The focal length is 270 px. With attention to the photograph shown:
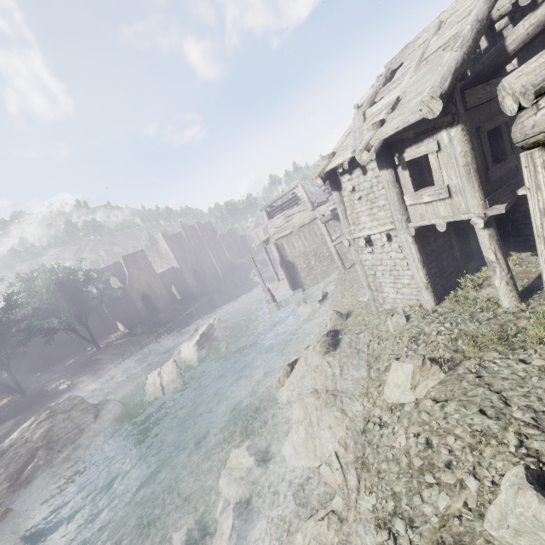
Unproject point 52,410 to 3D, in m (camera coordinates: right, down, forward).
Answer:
(-12.77, 8.03, 15.81)

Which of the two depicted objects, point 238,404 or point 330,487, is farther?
point 238,404

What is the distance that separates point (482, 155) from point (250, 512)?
36.7 feet

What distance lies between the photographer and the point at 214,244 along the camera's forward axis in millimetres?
57250

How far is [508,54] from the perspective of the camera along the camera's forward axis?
7.05m

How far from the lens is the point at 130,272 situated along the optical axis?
39.0 metres

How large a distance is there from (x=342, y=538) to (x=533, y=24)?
11.9 meters

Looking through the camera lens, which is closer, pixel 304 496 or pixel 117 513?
pixel 304 496

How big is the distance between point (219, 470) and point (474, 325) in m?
9.47

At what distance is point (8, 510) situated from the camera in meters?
11.0

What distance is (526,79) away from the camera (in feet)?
10.4

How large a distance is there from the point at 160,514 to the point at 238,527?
4.21 metres

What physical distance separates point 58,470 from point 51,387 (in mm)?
17314

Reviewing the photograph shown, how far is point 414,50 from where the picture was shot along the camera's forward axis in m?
10.4

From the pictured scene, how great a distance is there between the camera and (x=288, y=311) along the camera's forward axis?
2283cm

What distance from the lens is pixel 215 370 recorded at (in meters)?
19.0

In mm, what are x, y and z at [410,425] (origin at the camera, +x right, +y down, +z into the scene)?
(3001, 3335, 5945)

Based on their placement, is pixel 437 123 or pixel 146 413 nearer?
pixel 437 123

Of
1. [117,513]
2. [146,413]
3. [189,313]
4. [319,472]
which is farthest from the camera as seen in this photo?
[189,313]

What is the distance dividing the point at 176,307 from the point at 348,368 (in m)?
36.1

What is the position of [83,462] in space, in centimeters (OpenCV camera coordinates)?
(-983, 988, 1414)

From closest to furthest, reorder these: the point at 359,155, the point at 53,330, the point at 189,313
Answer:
the point at 359,155, the point at 53,330, the point at 189,313

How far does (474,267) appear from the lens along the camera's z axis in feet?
34.0
